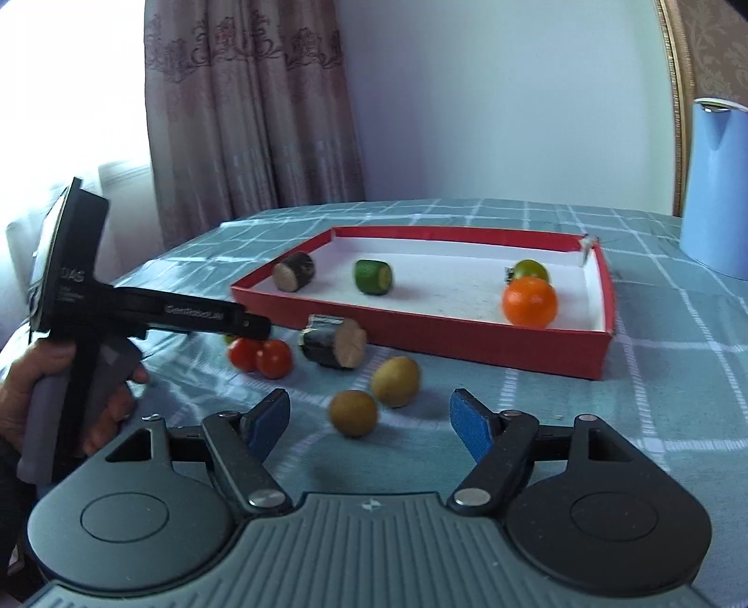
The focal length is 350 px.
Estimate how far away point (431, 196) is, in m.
1.29
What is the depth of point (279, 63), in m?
0.96
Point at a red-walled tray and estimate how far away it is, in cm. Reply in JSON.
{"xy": [442, 307], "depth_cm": 29.2}
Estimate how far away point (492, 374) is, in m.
0.21
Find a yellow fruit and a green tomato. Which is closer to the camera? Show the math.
Yellow fruit: at (396, 383), depth ≈ 18.7 cm
Green tomato: at (528, 267), depth ≈ 27.1 cm
Comparison: 18.7 < 27.1
Closer: yellow fruit
